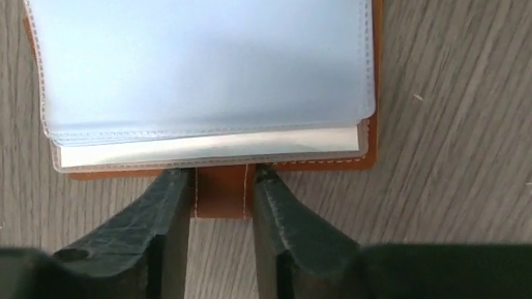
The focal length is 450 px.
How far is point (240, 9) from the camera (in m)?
0.116
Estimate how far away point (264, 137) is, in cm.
12.2
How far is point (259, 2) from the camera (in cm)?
11.5
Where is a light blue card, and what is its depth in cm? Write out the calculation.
Location: (201, 30)
Opposite edges: (35, 43), (369, 3)
Apparent size = √((369 − 35)² + (43 − 3)²) = 336 px
Actual size ≈ 9.2 cm
Depth = focal length × actual size / apparent size = 450 × 9.2 / 336 = 12.3 cm
